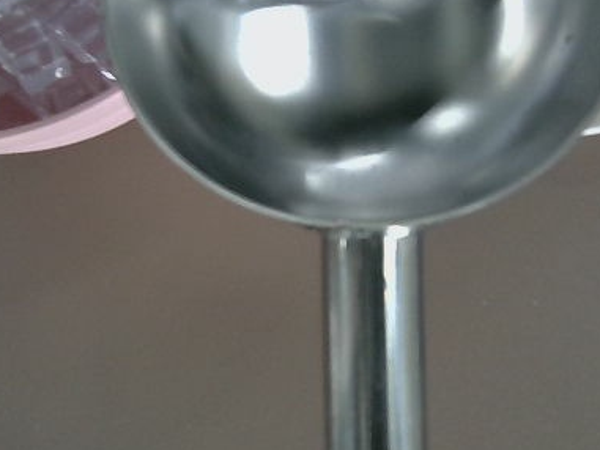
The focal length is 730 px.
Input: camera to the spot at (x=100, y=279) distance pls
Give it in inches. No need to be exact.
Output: It's about 12 inches away.
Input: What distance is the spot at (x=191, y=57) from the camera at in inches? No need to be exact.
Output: Approximately 5 inches.
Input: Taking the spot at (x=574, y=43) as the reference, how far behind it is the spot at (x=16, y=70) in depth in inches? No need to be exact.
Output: Depth difference is 6 inches.
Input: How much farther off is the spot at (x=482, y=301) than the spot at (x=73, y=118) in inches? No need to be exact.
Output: The spot at (x=482, y=301) sits 4 inches further back.
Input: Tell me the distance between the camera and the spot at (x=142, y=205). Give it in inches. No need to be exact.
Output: It's about 12 inches away.
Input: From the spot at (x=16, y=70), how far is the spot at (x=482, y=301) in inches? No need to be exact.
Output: Straight line: 8 inches.
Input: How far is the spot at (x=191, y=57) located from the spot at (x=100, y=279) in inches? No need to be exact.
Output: About 8 inches apart.
